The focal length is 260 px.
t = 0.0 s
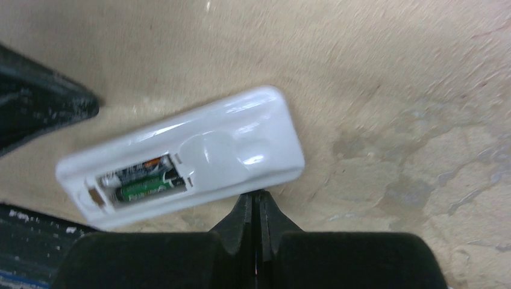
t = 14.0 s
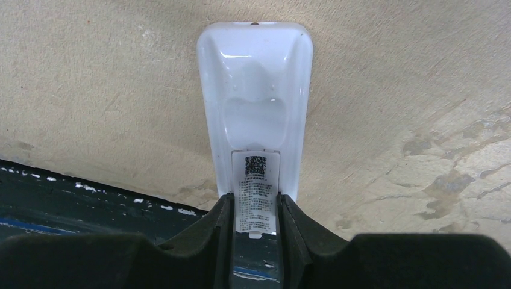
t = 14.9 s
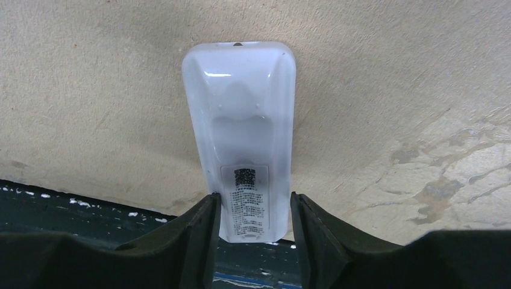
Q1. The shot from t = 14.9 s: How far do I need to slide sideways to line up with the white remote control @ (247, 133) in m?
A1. left by 0.004

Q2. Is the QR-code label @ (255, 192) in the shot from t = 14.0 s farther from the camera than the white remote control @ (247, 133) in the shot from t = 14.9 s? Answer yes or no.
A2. Yes

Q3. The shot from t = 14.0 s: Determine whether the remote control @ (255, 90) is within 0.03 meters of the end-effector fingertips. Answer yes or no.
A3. No

